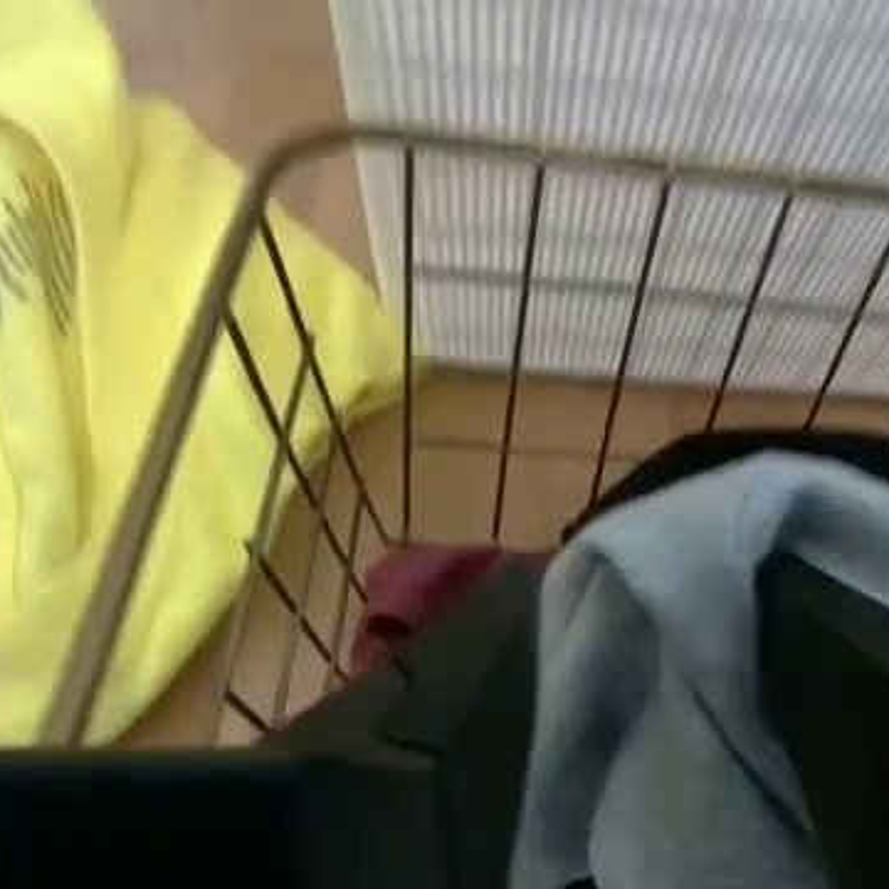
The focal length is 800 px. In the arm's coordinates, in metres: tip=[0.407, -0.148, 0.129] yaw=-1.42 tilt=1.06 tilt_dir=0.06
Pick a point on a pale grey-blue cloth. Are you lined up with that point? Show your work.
Pale grey-blue cloth: pixel (690, 645)
Going straight down, the gripper lands at: (643, 585)
Gap right in the image: about 0.005 m
Gap up in the image: about -0.009 m
Image right, in the arm's axes = (cos(yaw), sin(yaw)) = (cos(-1.42), sin(-1.42)) = (0.150, -0.989)
Image up, in the arm's axes = (-sin(yaw), cos(yaw)) = (0.989, 0.150)
Move = gap right * image right + gap up * image up = 0.005 * (0.150, -0.989) + (-0.009) * (0.989, 0.150) = (-0.008, -0.006) m
Goal = tip + move = (0.407, -0.148) + (-0.008, -0.006) = (0.399, -0.154) m
Distance to move = sqrt((-0.008)^2 + (-0.006)^2) = 0.010 m
Lined up (within 0.02 m)? 0.010 < 0.02, so yes
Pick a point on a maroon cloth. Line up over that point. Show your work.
Maroon cloth: pixel (423, 593)
Going straight down, the gripper lands at: (643, 585)
Gap right in the image: about -0.035 m
Gap up in the image: about 0.050 m
Image right, in the arm's axes = (cos(yaw), sin(yaw)) = (cos(-1.42), sin(-1.42)) = (0.150, -0.989)
Image up, in the arm's axes = (-sin(yaw), cos(yaw)) = (0.989, 0.150)
Move = gap right * image right + gap up * image up = -0.035 * (0.150, -0.989) + 0.050 * (0.989, 0.150) = (0.044, 0.042) m
Goal = tip + move = (0.407, -0.148) + (0.044, 0.042) = (0.451, -0.106) m
Distance to move = sqrt(0.044^2 + 0.042^2) = 0.061 m
Lined up already (within 0.02 m)? 0.061 >= 0.02, so no
